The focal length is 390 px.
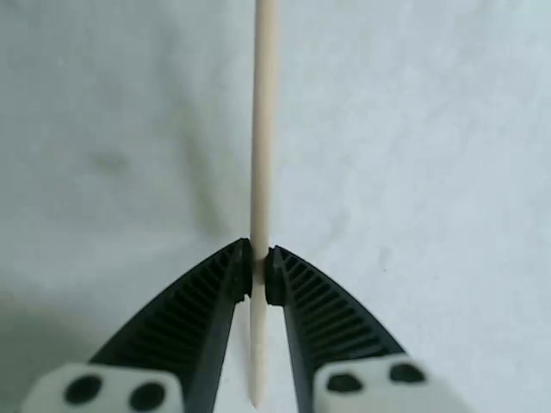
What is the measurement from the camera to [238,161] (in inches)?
5.84

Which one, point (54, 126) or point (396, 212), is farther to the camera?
point (396, 212)

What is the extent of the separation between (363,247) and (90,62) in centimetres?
12.6

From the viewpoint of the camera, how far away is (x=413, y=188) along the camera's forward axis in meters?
0.166

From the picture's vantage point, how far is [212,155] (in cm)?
14.6

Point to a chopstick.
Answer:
(263,112)

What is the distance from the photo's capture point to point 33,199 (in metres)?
0.138

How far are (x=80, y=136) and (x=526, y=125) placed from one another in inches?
7.03

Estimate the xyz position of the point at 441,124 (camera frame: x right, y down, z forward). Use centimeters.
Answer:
(6.5, -3.4, 16.1)

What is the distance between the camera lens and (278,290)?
0.395 feet

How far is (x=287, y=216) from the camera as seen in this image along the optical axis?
0.523ft

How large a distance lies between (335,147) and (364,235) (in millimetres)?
41

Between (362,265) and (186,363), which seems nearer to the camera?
(186,363)

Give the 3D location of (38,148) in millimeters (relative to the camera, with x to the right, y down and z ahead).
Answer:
(-84, -20, 135)

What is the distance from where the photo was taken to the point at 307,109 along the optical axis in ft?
0.495

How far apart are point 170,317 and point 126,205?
0.206 feet

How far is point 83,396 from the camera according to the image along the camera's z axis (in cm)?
7.2
